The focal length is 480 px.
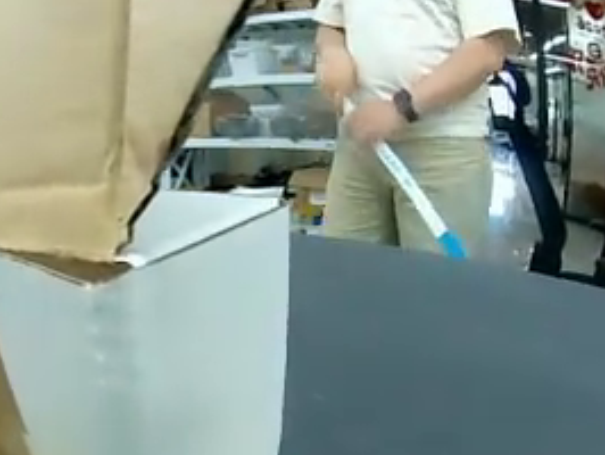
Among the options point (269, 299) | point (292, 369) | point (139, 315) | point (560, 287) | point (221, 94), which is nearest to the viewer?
point (139, 315)

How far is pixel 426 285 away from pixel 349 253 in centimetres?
10.5

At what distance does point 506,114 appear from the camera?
53.91 inches

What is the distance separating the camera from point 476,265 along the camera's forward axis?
1.597 ft

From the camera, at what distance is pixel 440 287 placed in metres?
0.418

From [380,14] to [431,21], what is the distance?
0.105 meters

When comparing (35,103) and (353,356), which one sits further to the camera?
(353,356)

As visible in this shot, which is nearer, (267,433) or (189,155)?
(267,433)

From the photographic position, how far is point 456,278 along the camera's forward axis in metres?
0.444

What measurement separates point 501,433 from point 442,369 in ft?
0.216

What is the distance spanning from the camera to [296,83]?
2.652 metres

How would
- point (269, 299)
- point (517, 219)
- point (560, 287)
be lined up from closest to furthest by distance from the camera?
point (269, 299)
point (560, 287)
point (517, 219)

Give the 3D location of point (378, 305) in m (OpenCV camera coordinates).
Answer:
(0.061, 0.059, 0.375)

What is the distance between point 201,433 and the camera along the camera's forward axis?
0.235 feet

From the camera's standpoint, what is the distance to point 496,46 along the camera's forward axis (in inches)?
33.26

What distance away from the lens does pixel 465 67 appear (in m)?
0.856

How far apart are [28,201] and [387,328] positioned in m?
0.306

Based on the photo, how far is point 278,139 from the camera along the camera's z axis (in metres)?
2.662

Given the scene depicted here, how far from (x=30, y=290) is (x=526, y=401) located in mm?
274

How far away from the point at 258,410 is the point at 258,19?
2722 millimetres

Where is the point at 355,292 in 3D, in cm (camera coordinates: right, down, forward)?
(4.5, 5.2, 40.1)

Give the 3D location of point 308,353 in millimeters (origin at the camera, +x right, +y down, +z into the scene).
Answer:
(5, 79, 297)

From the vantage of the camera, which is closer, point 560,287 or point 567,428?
point 567,428
